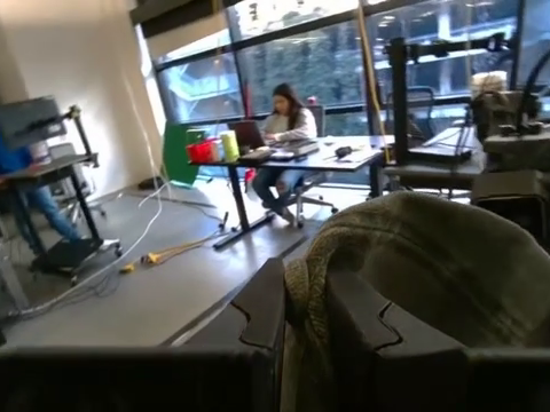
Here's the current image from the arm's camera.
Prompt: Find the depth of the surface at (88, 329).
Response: Roughly 2.5 meters.

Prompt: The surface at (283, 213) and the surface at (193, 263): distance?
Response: I'd say 1.0 meters.

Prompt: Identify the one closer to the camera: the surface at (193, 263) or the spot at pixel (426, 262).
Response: The spot at pixel (426, 262) is nearer.

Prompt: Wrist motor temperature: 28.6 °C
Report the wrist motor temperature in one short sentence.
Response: The wrist motor temperature is 28.6 °C.

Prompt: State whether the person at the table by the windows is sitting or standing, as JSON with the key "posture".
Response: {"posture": "sitting"}

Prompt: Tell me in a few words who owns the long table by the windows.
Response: Can't tell from the photo.

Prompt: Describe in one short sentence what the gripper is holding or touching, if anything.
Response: The gripper is holding a piece of greyish-brown fabric.

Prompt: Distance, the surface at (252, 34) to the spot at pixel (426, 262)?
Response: Around 4.5 meters, point to point.

